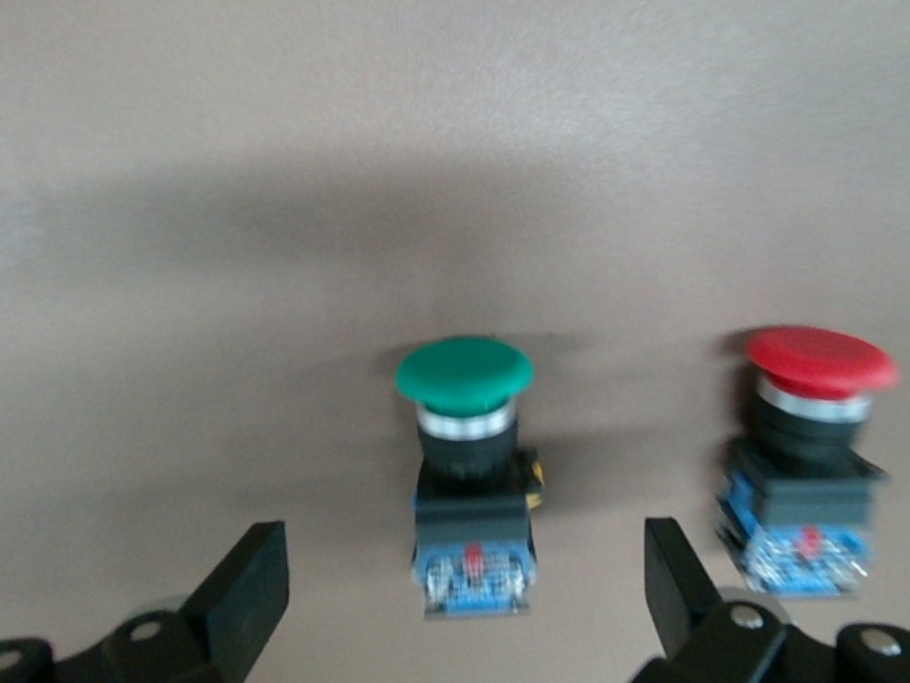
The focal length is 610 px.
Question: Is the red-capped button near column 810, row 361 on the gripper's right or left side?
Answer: right

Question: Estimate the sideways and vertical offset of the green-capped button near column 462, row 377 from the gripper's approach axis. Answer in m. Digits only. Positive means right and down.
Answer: (-0.001, -0.041)

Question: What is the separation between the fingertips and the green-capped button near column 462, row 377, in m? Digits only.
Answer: 0.041

